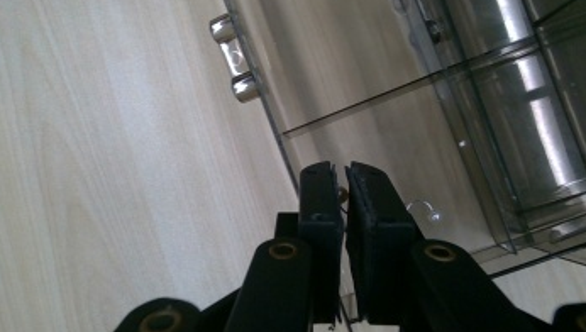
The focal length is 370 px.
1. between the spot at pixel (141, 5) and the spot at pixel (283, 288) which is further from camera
The spot at pixel (141, 5)
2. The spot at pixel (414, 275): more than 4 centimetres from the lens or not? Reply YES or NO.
YES
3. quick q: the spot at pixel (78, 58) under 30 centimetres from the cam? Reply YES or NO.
YES
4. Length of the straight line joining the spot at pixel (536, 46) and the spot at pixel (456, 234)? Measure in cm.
10 centimetres
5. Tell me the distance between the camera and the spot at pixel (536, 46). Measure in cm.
18 centimetres
